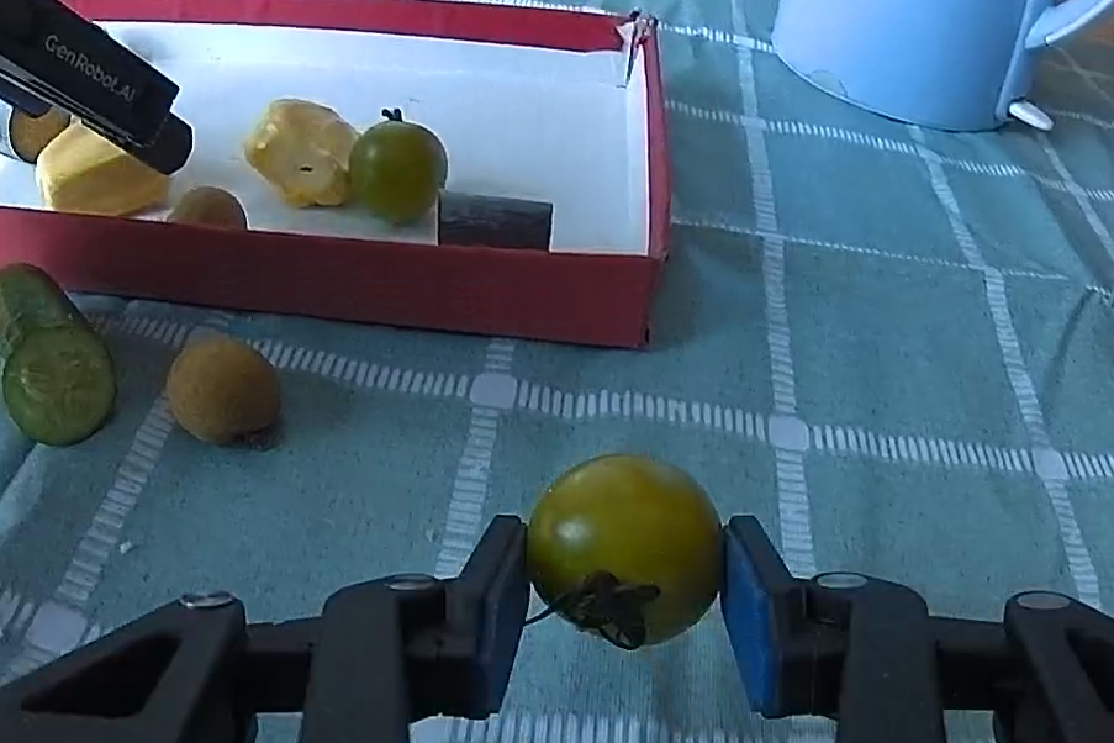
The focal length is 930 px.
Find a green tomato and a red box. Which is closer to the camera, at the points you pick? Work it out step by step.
Green tomato: at (395, 161), depth ≈ 30.5 cm
Red box: at (545, 105), depth ≈ 40.2 cm
Compare the depths: 30.5 < 40.2
Closer: green tomato
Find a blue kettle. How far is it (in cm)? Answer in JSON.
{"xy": [923, 10], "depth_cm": 44.4}
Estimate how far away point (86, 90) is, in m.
0.20
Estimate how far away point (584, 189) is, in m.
0.35
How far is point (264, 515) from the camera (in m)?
0.22
